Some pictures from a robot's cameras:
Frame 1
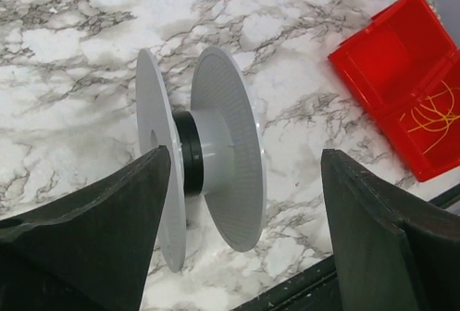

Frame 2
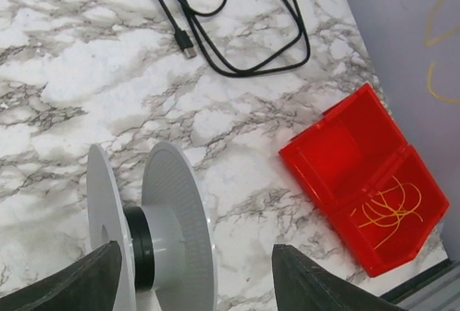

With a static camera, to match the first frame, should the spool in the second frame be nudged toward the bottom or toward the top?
toward the top

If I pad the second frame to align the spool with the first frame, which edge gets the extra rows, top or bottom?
bottom

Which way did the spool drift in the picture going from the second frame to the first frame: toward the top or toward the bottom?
toward the top

